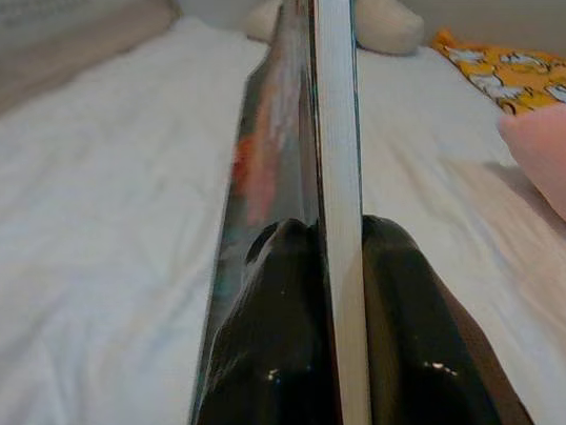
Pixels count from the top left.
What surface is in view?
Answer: It is a white, slightly wrinkled sheet, apparently on a bed.
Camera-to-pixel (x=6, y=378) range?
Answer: 28.7 cm
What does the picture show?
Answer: A dark gripper holds what looks like a book upright, seen edge-on, above a white sheet with soft items in the background.
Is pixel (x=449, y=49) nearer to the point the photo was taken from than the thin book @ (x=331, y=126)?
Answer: no
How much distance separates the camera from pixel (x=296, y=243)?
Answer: 7.7 cm
